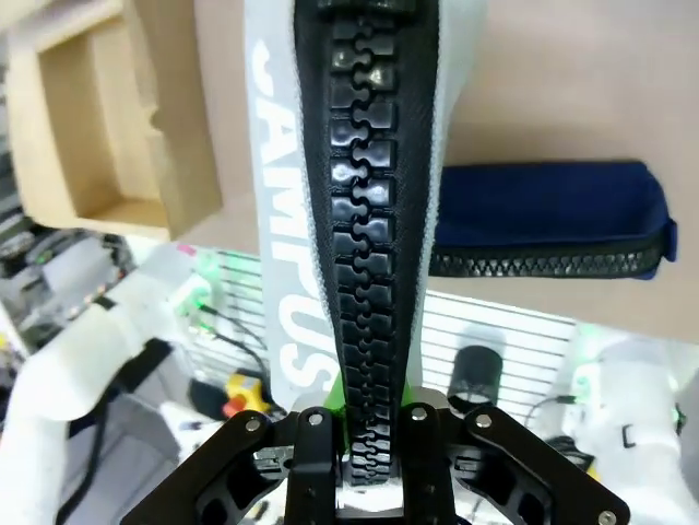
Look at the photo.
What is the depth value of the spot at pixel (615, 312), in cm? 32.1 cm
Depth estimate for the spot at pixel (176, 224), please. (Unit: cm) 36.0 cm
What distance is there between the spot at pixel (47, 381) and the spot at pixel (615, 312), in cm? 69.8 cm
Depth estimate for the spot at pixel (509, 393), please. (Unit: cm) 59.8 cm
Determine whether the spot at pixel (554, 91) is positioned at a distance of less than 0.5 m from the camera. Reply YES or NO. YES
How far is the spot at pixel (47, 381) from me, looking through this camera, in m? 0.430 m
